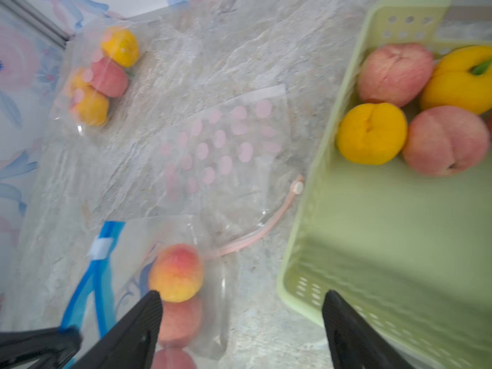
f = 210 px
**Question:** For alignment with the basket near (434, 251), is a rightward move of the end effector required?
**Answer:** Yes.

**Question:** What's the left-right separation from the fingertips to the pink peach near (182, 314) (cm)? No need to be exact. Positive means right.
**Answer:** -7

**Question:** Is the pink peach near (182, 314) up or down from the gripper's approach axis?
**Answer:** down

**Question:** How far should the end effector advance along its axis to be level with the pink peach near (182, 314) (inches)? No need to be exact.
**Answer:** 3

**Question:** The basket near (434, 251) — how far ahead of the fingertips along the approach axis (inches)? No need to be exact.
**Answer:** 4

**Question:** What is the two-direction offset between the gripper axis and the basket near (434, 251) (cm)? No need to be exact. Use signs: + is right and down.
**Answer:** 21, 8

